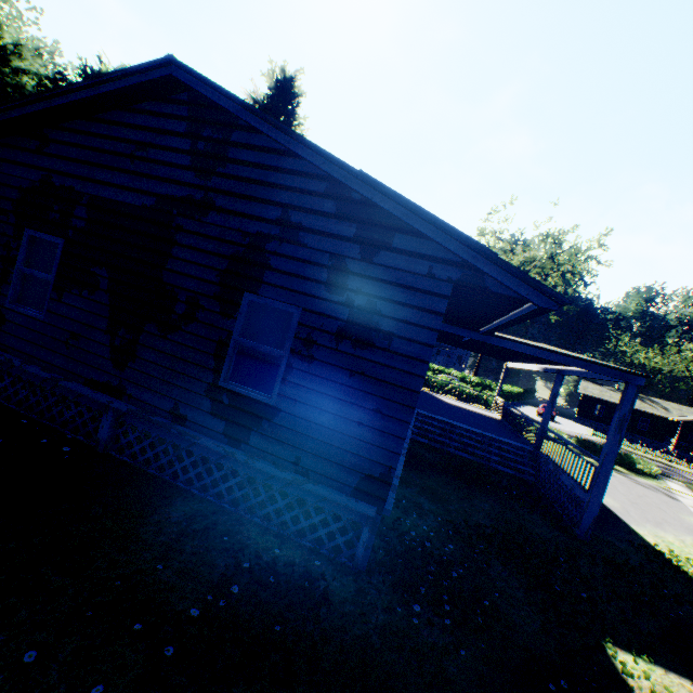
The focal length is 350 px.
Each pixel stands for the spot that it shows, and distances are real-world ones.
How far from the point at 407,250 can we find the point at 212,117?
13.5ft

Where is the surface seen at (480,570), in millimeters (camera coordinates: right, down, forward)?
(2353, 3935, 6098)

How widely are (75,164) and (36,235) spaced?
1587 mm

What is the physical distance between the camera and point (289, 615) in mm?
4031

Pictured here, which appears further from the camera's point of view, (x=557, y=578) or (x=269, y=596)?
(x=557, y=578)

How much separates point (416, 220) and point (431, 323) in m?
1.41

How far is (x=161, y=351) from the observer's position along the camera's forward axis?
6.00 m

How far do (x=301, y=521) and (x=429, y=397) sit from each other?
16.3 meters

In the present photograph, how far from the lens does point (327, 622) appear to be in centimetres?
410

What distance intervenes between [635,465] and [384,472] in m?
25.4

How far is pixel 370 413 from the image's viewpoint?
511 centimetres

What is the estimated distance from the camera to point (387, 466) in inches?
198

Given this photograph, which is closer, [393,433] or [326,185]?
[393,433]

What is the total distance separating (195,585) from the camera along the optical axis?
4.06 metres

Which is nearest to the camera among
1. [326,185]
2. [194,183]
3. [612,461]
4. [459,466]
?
[326,185]

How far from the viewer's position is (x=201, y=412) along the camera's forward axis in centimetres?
578

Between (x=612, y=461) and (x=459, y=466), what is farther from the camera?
(x=459, y=466)

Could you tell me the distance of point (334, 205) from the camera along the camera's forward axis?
5332 millimetres

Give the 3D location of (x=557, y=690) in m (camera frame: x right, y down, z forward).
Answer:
(2.49, 4.07, 4.10)

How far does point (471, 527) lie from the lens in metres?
7.61

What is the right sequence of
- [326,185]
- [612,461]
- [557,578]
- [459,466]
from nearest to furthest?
1. [326,185]
2. [557,578]
3. [612,461]
4. [459,466]

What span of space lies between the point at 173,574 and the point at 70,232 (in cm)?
629

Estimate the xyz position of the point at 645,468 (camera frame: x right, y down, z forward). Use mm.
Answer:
(18861, 7674, 21828)
